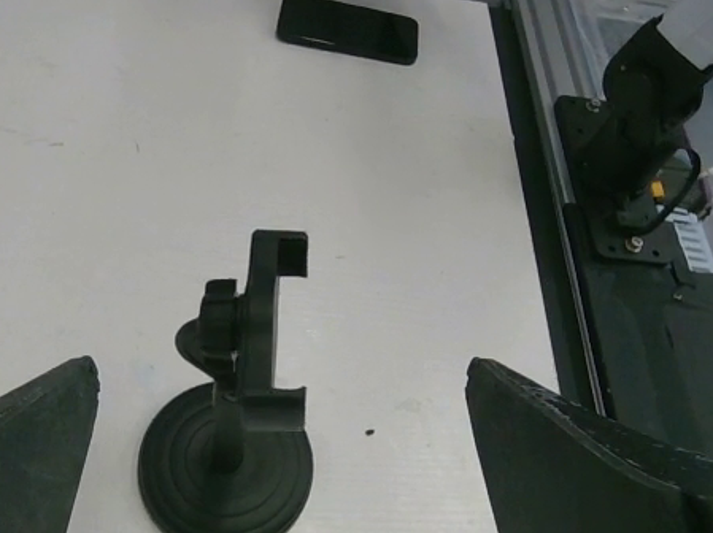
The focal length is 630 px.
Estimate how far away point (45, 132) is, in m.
0.534
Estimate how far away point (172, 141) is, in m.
0.544
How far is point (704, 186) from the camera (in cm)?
59.2
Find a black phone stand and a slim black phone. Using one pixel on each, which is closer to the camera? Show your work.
Black phone stand: pixel (226, 454), depth ≈ 36.6 cm
Slim black phone: pixel (318, 23), depth ≈ 64.0 cm
Compare the depths: 36.6 < 64.0
Closer: black phone stand
